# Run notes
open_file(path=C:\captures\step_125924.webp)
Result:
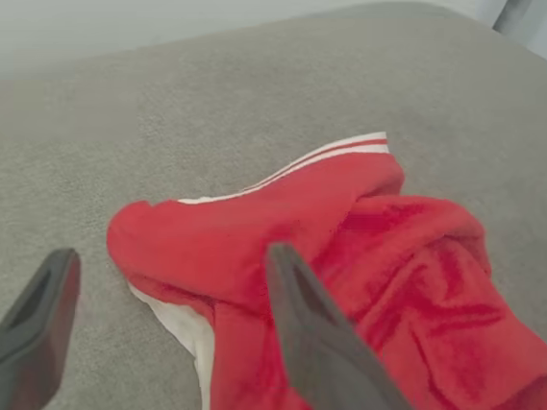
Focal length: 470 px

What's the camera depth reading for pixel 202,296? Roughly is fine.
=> Depth: 189 mm.
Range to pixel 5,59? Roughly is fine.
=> The camera is 507 mm from pixel 5,59.
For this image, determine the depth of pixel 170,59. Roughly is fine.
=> It's roughly 412 mm from the lens.
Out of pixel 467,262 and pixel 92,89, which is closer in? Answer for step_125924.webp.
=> Looks like pixel 467,262.
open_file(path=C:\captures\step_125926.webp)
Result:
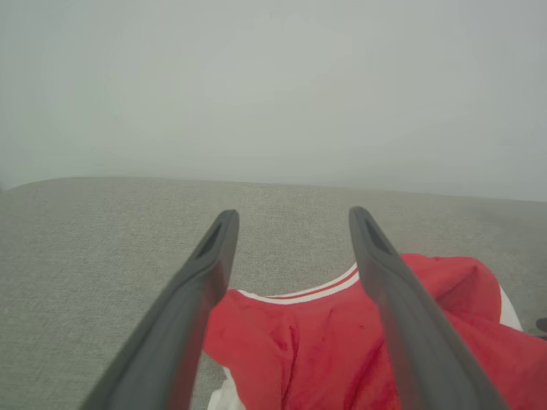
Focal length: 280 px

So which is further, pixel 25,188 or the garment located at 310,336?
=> The farther one is pixel 25,188.
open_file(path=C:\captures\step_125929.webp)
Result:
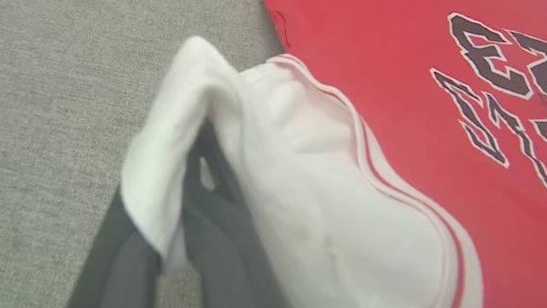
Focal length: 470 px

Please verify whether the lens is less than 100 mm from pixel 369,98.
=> No.
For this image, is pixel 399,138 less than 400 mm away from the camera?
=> Yes.
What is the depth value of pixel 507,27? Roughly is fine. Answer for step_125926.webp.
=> Close to 451 mm.
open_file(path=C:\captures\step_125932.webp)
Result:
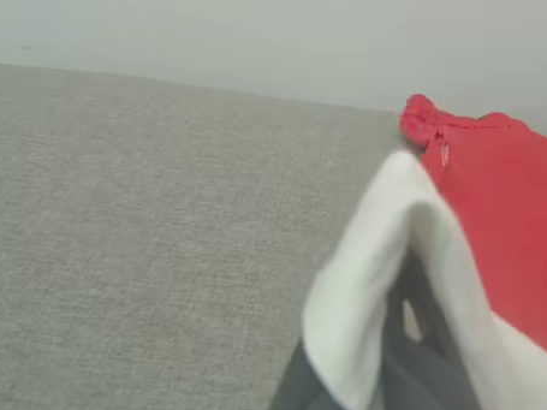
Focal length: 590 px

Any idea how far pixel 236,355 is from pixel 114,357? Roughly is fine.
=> 42 mm or so.
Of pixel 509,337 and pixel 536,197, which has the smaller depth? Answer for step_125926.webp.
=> The closer one is pixel 509,337.
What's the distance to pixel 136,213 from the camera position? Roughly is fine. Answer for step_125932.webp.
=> About 296 mm.
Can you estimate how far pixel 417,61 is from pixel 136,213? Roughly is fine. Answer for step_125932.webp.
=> About 372 mm, straight-line.
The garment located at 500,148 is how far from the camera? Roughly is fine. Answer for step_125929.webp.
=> 268 mm from the camera.
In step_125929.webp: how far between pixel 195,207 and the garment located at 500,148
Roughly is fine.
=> Around 233 mm.
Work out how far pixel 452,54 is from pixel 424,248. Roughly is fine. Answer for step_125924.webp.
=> 384 mm
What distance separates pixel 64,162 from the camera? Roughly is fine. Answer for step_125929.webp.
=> The camera is 182 mm from pixel 64,162.
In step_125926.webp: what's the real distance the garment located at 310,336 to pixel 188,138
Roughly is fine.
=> My estimate is 521 mm.
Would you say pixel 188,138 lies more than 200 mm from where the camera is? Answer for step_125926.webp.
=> Yes.
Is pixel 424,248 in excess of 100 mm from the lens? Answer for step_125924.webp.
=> Yes.
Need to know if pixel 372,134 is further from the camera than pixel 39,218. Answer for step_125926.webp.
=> Yes.
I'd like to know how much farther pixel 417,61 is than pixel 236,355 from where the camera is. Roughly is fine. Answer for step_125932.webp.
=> Pixel 417,61 sits 348 mm further back.
